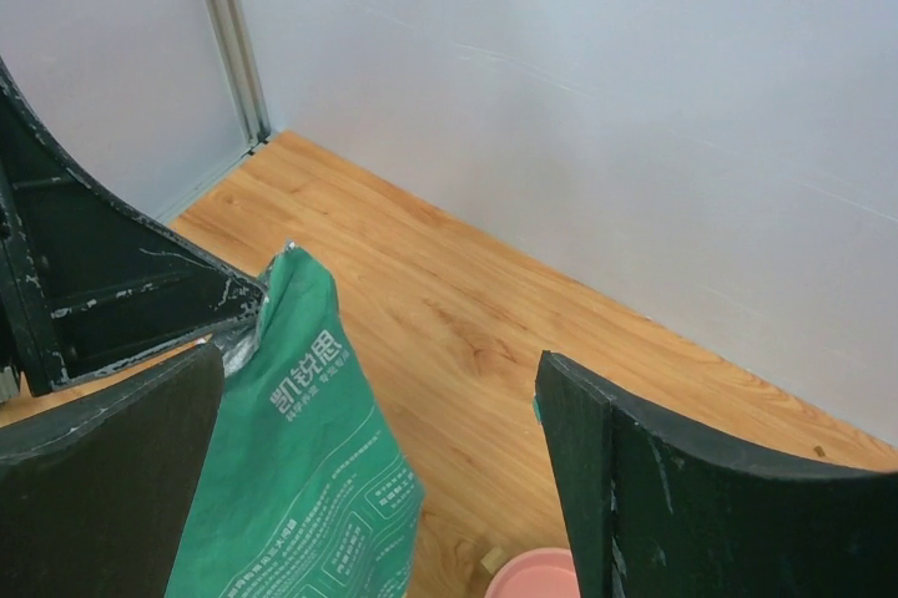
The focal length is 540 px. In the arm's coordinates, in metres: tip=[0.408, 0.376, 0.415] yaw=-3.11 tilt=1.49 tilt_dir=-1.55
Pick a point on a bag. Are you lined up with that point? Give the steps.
Bag: at (303, 520)
Spot straight below the gripper: (386, 503)
Error right in the picture ≈ -0.037 m
Error up in the picture ≈ -0.016 m
Picture right, in the arm's axes = (cos(yaw), sin(yaw)) = (cos(-3.11), sin(-3.11)) = (-1.000, -0.032)
Picture up, in the arm's axes = (-sin(yaw), cos(yaw)) = (0.032, -1.000)
Move = error right · picture right + error up · picture up = -0.037 · (-1.000, -0.032) + (-0.016) · (0.032, -1.000) = (0.036, 0.017) m
Target = tip + move = (0.408, 0.376) + (0.036, 0.017) = (0.444, 0.393) m
Length of the move = √(0.036² + 0.017²) = 0.040 m
Lined up (within 0.02 m)? 0.040 ≥ 0.02, so no
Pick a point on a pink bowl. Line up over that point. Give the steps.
Pink bowl: at (538, 576)
Spot straight below the gripper: (386, 503)
Error right in the picture ≈ 0.124 m
Error up in the picture ≈ -0.006 m
Picture right, in the arm's axes = (cos(yaw), sin(yaw)) = (cos(-3.11), sin(-3.11)) = (-1.000, -0.032)
Picture up, in the arm's axes = (-sin(yaw), cos(yaw)) = (0.032, -1.000)
Move = error right · picture right + error up · picture up = 0.124 · (-1.000, -0.032) + (-0.006) · (0.032, -1.000) = (-0.124, 0.002) m
Target = tip + move = (0.408, 0.376) + (-0.124, 0.002) = (0.284, 0.378) m
Length of the move = √((-0.124)² + 0.002²) = 0.124 m
Lined up before the move (within 0.02 m)? 0.124 ≥ 0.02, so no
